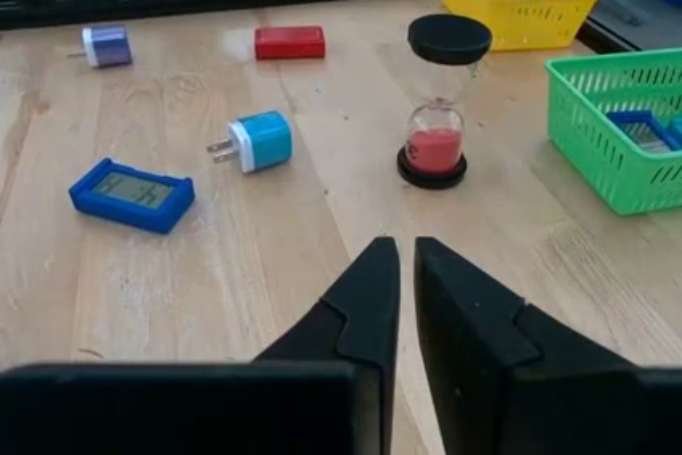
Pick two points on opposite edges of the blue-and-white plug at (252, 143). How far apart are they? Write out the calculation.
Real size ≈ 5.3 cm
Edges: (210, 154), (290, 134)
Size in the image = √((290 - 210)² + (154 - 134)²) = 82 px
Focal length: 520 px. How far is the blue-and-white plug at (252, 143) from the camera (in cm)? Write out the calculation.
Depth = focal length × real size / size in the image = 520 × 5.3 / 82 = 33.6 cm
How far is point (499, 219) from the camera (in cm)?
31.4
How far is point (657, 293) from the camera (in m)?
0.27
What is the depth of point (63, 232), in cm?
29.5
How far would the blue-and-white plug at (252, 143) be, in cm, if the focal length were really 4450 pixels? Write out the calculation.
Depth = focal length × real size / size in the image = 4450 × 5.3 / 82 = 287.6 cm
